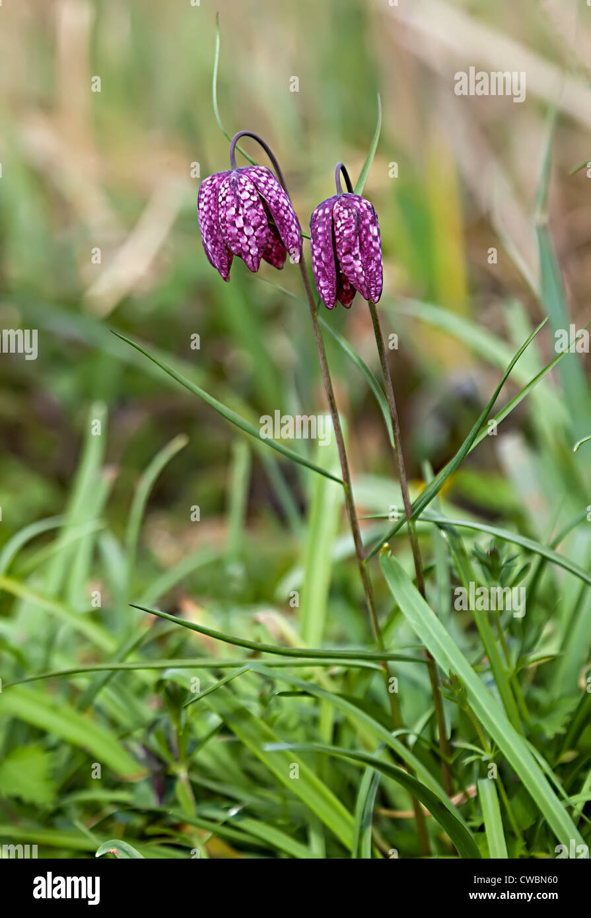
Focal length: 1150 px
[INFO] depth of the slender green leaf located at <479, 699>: 38.8 centimeters
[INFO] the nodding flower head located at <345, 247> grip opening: 2.2 centimeters
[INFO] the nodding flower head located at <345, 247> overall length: 4.5 centimeters
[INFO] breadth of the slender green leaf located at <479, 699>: 0.7 centimeters
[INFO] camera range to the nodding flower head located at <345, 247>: 36.0 centimeters
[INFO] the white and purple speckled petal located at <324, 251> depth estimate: 36.2 centimeters
